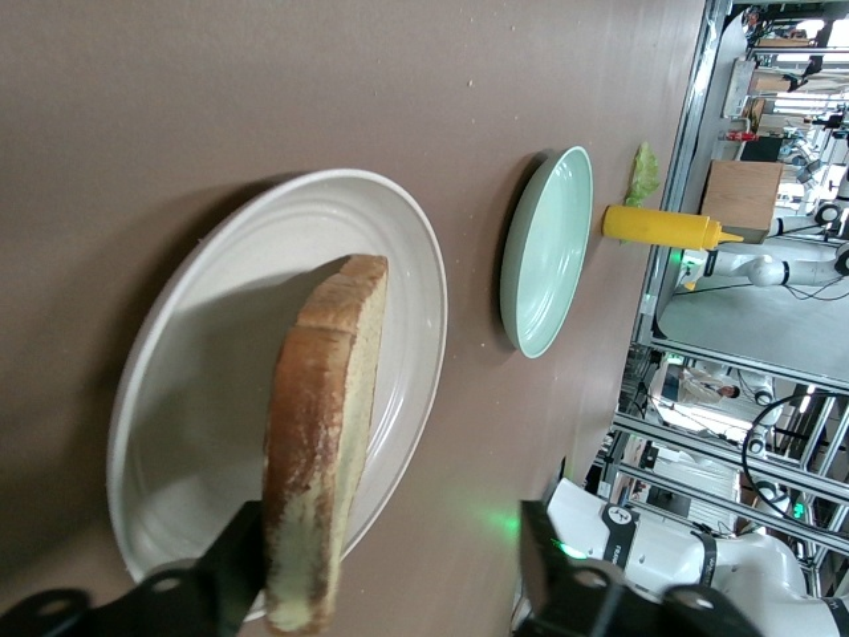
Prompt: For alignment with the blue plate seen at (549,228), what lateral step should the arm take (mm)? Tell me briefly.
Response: 133 millimetres right, roughly.

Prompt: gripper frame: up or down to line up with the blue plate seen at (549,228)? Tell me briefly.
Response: Shift up.

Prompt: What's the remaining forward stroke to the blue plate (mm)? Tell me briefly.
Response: About 373 millimetres, forward only.

